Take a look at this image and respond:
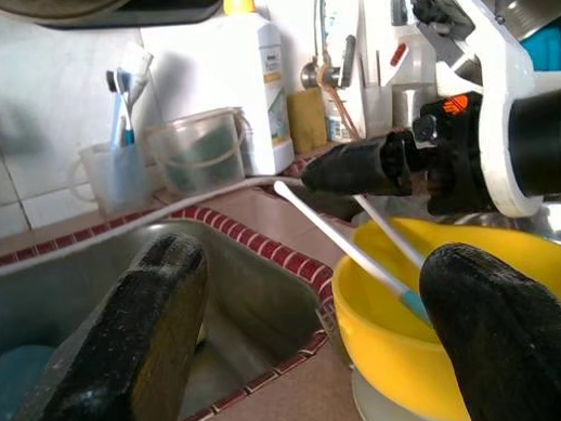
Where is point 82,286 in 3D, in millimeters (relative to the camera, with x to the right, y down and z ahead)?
(-216, 83, 473)

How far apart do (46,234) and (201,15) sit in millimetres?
328

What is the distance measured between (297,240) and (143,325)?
32.2cm

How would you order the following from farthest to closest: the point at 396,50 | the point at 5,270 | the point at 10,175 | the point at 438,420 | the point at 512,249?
the point at 396,50, the point at 10,175, the point at 5,270, the point at 512,249, the point at 438,420

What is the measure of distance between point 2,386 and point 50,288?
0.105m

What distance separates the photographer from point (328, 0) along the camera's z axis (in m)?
0.636

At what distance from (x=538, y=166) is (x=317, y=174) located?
0.370ft

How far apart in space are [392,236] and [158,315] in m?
0.179

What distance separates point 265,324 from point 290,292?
7.3cm

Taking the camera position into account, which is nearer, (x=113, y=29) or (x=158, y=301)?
(x=158, y=301)

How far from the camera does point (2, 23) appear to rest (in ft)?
1.514

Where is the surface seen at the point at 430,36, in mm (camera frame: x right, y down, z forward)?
(76, -88, 220)

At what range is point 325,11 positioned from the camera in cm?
64.3

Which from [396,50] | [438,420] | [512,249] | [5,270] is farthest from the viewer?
[396,50]

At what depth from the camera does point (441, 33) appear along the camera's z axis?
0.694ft

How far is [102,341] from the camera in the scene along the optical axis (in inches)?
2.42

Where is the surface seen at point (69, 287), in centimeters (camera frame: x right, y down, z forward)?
(-22.6, 8.3, 46.5)

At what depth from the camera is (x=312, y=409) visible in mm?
205

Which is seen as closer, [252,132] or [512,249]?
[512,249]

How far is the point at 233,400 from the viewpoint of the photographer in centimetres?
22.0

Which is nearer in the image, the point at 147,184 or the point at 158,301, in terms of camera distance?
the point at 158,301

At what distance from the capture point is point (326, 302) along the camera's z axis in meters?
0.295

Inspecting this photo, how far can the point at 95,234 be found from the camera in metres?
0.478
